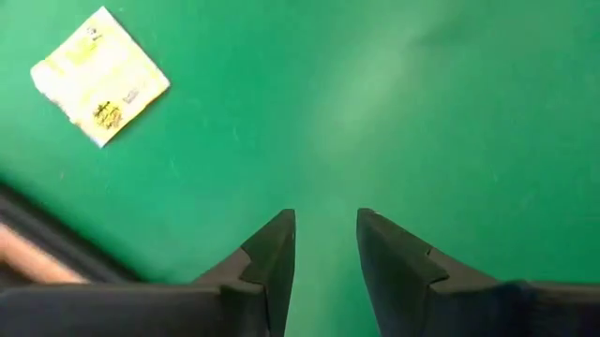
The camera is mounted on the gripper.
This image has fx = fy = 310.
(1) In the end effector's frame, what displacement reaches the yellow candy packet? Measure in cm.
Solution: 17.8 to the left, 4.3 up, 16.2 forward
